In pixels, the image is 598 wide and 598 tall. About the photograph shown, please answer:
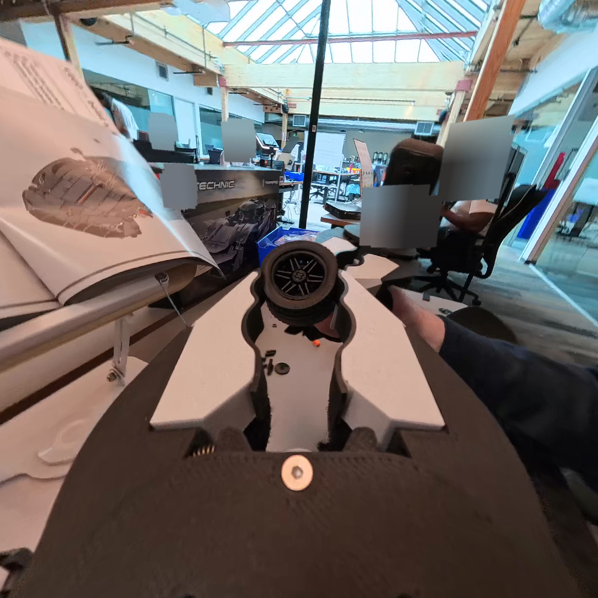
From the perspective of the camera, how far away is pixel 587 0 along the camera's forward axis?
8.903 ft

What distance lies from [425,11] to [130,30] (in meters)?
5.488

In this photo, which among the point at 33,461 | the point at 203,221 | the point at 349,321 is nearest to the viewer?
the point at 349,321

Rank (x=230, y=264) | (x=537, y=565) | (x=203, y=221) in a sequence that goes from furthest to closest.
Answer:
(x=230, y=264) > (x=203, y=221) > (x=537, y=565)

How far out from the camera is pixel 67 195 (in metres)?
0.208

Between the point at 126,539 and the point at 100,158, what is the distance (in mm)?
313

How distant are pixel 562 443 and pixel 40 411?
0.569 meters

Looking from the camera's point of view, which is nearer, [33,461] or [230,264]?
[33,461]

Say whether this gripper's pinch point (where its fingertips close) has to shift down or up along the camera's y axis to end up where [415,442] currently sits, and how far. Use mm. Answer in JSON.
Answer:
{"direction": "down", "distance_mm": 49}

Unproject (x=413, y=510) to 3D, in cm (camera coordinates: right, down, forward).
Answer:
(2.0, 3.7, 4.4)

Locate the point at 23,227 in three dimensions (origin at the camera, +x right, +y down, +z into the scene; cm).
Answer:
(-20.1, -5.2, 18.3)

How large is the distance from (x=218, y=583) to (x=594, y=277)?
16.358 ft

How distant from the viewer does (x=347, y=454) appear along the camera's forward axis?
5.2cm

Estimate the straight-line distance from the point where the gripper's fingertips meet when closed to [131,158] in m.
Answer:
0.284

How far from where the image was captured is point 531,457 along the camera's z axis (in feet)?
0.902

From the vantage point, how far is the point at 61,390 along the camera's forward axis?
1.066 feet

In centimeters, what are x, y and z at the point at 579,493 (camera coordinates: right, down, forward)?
(37.4, 25.9, 33.4)

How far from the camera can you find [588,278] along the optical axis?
10.428 ft

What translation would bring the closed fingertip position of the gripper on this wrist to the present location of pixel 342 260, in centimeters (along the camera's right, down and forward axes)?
(3.6, -1.6, 5.4)

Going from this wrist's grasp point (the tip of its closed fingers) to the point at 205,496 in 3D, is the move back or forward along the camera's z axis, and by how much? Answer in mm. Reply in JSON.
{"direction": "back", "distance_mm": 106}

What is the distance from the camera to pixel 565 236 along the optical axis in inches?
122.31

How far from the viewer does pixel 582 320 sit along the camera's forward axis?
2.218m

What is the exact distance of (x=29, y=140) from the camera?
0.204 m

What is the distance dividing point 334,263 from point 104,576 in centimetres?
11.8

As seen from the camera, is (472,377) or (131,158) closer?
(472,377)

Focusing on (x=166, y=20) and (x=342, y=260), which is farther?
(x=166, y=20)

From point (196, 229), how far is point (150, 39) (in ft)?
23.304
